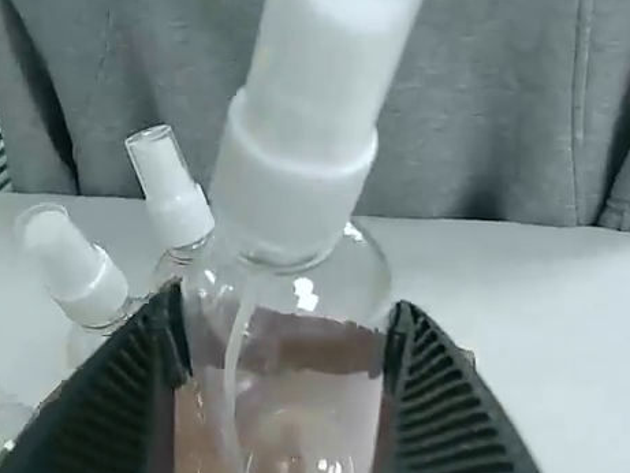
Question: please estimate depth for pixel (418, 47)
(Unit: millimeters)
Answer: 376 millimeters, roughly.

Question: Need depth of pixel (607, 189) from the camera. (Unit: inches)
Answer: Approximately 16.7 inches.

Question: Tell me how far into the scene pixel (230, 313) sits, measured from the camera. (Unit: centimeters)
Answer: 12.2 centimeters from the camera.

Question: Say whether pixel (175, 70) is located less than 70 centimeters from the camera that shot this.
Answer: Yep.

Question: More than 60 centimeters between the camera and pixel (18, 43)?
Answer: Nope.

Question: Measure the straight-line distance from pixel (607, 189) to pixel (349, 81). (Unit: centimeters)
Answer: approx 39.1 centimeters

